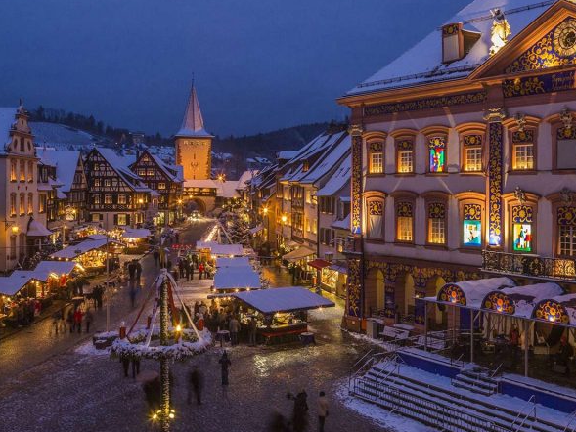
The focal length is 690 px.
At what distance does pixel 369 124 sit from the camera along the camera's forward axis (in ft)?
117

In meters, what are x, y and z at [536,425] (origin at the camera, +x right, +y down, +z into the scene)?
(7.56, 6.39, 20.46)

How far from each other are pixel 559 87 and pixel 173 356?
1905cm

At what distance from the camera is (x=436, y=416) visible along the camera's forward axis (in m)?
22.8

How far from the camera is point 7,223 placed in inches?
2114

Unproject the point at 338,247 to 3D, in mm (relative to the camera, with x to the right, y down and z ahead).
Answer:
(3376, 2088, 45006)

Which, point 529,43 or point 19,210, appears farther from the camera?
point 19,210

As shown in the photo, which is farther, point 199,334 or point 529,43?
point 529,43

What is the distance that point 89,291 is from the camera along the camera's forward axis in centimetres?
5190

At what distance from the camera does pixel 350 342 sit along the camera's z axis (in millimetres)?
33963

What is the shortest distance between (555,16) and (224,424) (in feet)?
63.5

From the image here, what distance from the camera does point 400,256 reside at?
34356 millimetres

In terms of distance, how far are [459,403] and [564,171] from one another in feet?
33.6

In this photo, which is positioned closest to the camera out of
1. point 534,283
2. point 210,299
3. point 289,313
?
point 534,283

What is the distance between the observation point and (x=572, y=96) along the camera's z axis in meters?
26.1

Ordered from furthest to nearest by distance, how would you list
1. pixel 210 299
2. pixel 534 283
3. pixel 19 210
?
pixel 19 210, pixel 210 299, pixel 534 283

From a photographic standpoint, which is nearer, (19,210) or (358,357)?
(358,357)

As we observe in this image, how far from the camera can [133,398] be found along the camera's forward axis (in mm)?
25854

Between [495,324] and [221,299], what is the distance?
19991mm

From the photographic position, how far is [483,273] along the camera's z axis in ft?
95.6

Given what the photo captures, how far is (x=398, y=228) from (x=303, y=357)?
830 cm

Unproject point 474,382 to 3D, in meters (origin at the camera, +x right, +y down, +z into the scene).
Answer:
(6.62, 5.91, 23.95)

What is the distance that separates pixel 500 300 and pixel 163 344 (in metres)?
12.9
